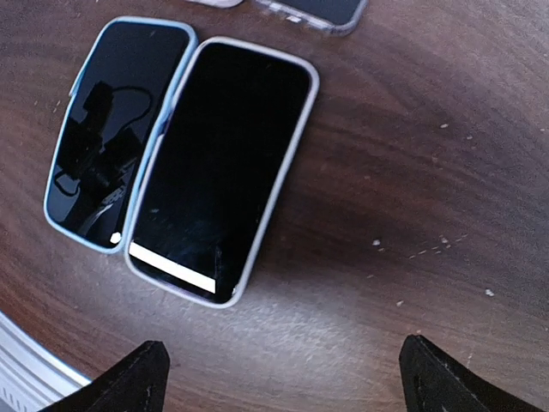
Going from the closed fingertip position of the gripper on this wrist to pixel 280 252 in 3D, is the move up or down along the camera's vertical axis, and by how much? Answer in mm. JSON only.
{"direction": "up", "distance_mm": 26}

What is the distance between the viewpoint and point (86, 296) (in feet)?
0.55

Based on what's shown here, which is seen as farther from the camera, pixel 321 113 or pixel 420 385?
pixel 321 113

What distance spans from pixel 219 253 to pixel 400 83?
0.502 feet

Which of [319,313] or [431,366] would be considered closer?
[431,366]

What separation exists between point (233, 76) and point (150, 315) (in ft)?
0.51

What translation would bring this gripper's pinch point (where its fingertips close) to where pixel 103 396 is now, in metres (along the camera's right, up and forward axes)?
(-0.048, 0.004, -0.037)

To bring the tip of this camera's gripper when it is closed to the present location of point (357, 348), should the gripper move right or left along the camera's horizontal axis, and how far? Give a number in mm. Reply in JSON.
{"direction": "right", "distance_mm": 49}

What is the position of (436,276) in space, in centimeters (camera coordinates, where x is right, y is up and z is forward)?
(10.3, -4.8, 16.7)

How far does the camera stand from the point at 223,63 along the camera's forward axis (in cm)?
15.4

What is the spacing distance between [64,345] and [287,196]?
21.0 centimetres

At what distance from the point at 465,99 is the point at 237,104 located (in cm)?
15.5

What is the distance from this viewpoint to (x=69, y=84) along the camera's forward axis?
0.17 metres

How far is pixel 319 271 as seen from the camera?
0.548ft

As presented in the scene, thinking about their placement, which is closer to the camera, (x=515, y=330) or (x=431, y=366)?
(x=431, y=366)

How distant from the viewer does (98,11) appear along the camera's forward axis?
16.5 cm

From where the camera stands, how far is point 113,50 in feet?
0.51

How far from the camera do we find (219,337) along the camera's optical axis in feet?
0.55

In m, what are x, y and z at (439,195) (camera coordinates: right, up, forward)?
(0.103, 0.006, 0.166)

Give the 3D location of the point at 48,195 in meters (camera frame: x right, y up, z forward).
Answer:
(-0.158, 0.006, 0.157)

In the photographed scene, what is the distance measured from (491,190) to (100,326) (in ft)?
0.96

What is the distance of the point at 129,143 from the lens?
15.6 cm

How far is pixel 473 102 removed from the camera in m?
0.17

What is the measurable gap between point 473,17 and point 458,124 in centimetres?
10.4

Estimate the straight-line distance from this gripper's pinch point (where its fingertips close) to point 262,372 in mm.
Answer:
94
